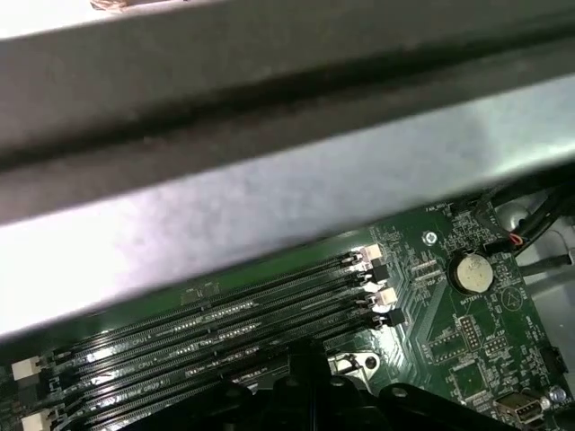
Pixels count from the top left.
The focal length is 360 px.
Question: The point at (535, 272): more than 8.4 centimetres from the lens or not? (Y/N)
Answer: Y

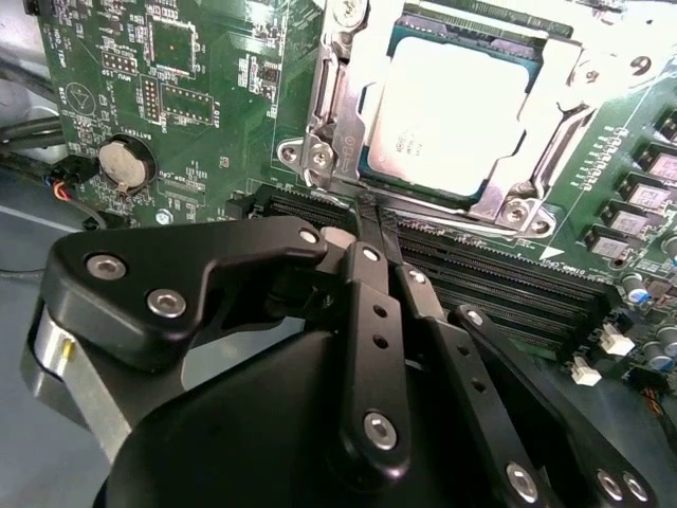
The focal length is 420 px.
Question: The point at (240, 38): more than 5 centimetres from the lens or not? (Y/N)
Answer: Y

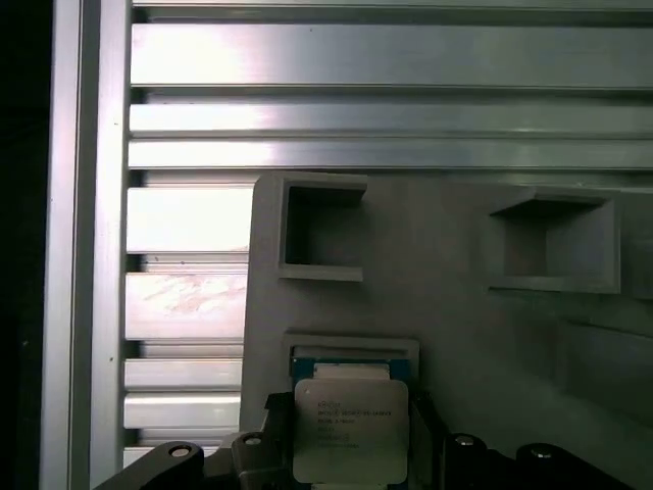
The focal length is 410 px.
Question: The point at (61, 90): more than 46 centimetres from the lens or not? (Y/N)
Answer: N

